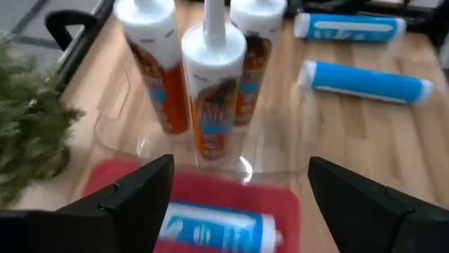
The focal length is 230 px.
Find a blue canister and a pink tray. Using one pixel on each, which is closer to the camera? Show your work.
Blue canister: pixel (320, 27), depth ≈ 48.0 cm
Pink tray: pixel (198, 188), depth ≈ 29.1 cm
Depths: 29.1 < 48.0
Closer to the camera: pink tray
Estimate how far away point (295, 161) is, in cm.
37.5
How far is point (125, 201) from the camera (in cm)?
6.3
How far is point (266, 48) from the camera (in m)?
0.228
